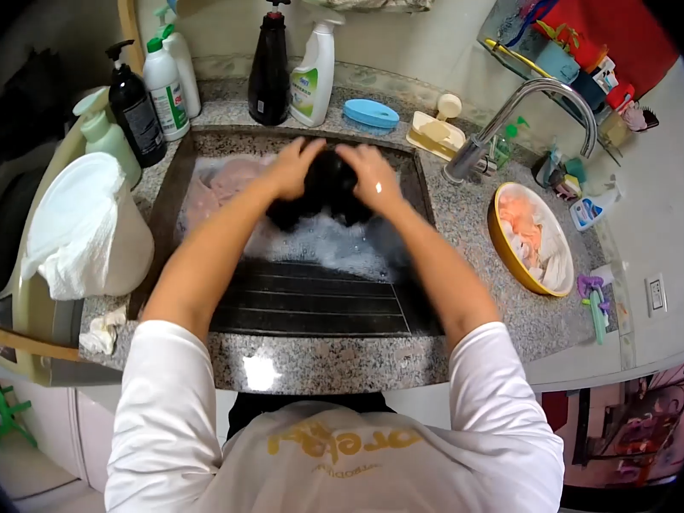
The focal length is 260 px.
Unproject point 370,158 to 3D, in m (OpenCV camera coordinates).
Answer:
(0.048, -0.162, 0.415)

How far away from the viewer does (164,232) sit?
41.6cm

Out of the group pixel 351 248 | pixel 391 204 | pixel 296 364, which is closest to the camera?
pixel 296 364

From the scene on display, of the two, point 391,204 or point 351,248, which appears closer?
point 391,204

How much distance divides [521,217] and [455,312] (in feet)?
1.306

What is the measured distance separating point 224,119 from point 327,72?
0.231 m

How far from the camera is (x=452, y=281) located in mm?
303

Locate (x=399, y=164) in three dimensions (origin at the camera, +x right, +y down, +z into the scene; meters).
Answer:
(0.141, -0.223, 0.602)

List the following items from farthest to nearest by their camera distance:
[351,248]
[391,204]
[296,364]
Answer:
1. [351,248]
2. [391,204]
3. [296,364]

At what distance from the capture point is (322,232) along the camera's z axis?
52.2cm

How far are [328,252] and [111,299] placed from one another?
401 millimetres

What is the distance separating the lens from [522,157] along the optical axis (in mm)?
639

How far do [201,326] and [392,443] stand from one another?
8.95 inches

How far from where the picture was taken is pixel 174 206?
45.2cm

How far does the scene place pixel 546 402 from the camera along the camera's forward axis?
3.820 ft

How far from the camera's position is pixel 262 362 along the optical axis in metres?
0.310

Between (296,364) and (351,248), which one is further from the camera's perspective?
(351,248)

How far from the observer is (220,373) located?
0.948ft

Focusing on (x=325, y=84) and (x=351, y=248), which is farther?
(x=351, y=248)

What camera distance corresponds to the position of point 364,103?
0.501 m

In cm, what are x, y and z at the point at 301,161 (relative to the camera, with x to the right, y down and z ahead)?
(-6.4, -15.2, 40.0)

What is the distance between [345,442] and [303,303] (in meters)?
0.233

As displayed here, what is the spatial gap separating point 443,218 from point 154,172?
21.54 inches
